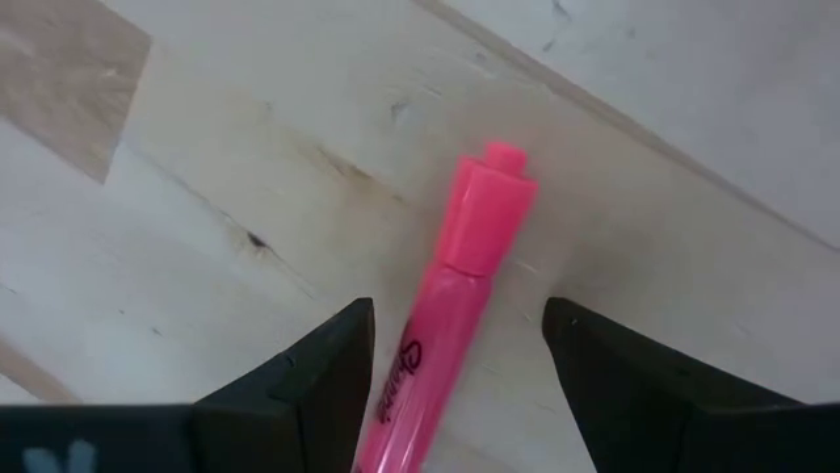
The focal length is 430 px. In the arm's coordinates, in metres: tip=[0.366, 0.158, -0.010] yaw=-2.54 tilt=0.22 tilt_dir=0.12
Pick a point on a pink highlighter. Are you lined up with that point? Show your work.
Pink highlighter: at (491, 199)
Spot straight below the gripper: (463, 310)
Offset right in the picture: about 0.006 m
Offset up in the picture: about 0.031 m
Picture right, in the arm's axes = (cos(yaw), sin(yaw)) = (cos(-2.54), sin(-2.54)) = (-0.824, -0.566)
Picture up, in the arm's axes = (-sin(yaw), cos(yaw)) = (0.566, -0.824)
Move = offset right * picture right + offset up * picture up = 0.006 * (-0.824, -0.566) + 0.031 * (0.566, -0.824) = (0.013, -0.029) m
Goal = tip + move = (0.366, 0.158) + (0.013, -0.029) = (0.379, 0.129) m
Length of the move = sqrt(0.013^2 + (-0.029)^2) = 0.032 m
Lined up (within 0.02 m)? 0.032 >= 0.02, so no
